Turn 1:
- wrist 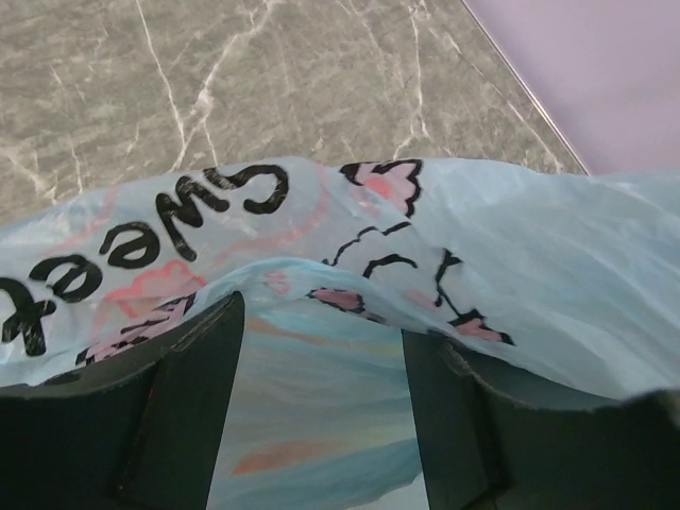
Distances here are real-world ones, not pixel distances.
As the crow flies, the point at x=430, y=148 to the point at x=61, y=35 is 0.33 m.
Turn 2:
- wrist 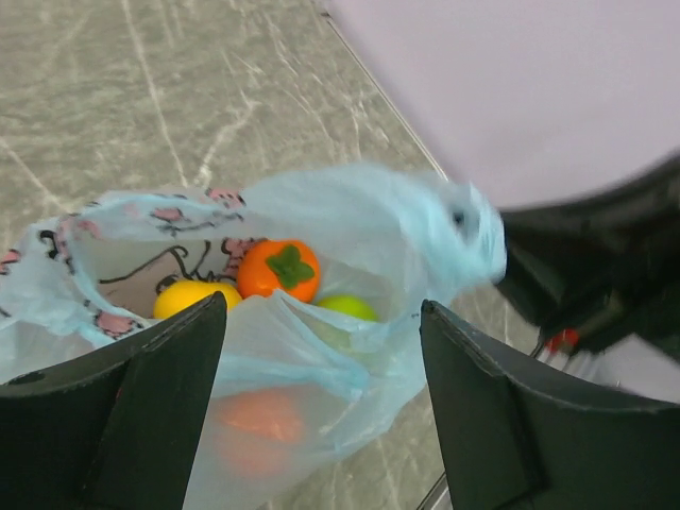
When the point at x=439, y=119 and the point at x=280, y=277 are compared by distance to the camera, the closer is the point at x=280, y=277.
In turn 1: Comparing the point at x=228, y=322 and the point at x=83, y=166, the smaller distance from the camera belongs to the point at x=228, y=322.
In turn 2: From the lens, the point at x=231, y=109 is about 0.54 m away.
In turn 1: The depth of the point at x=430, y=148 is 0.42 m.
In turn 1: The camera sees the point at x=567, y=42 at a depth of 0.51 m.
